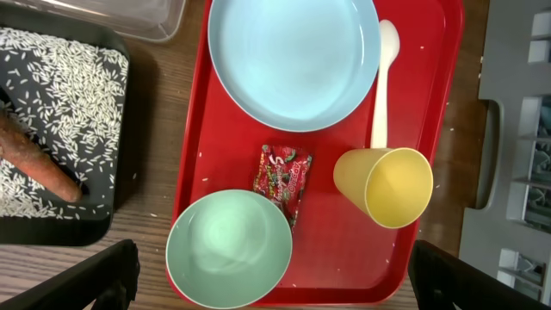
**Question:** depth from camera for the pale blue bowl at x=295, y=48
Options: 439mm | 204mm | 300mm
**Answer:** 300mm

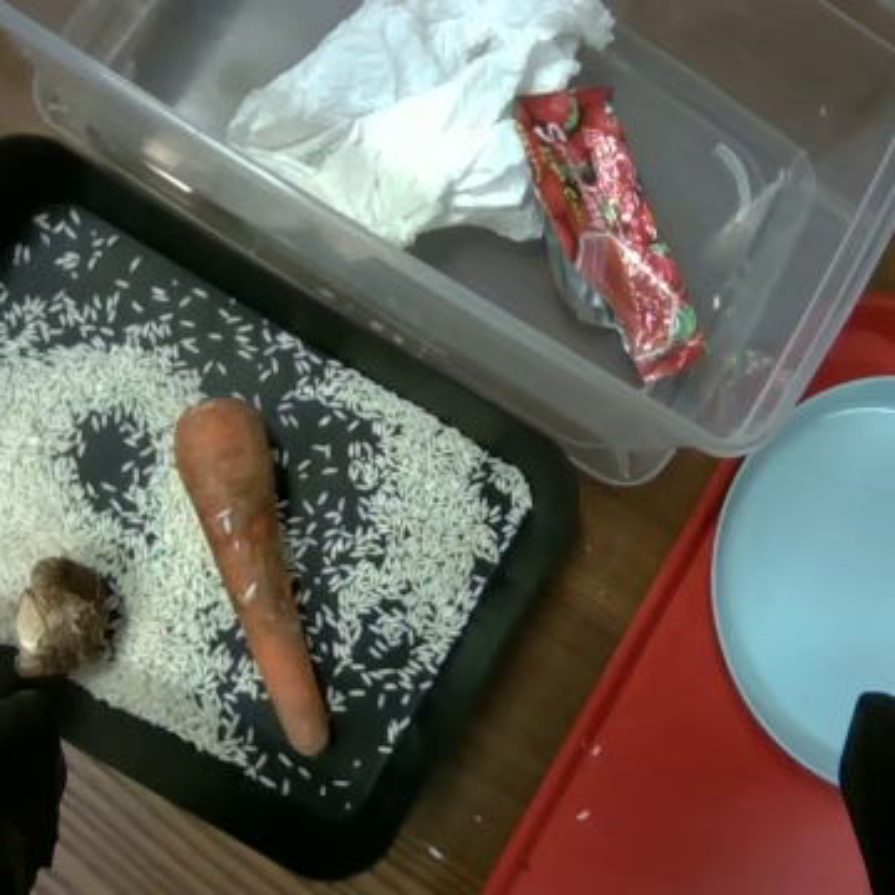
**Question:** depth from camera for the carrot at x=222, y=446
Options: 305mm | 169mm
**Answer:** 305mm

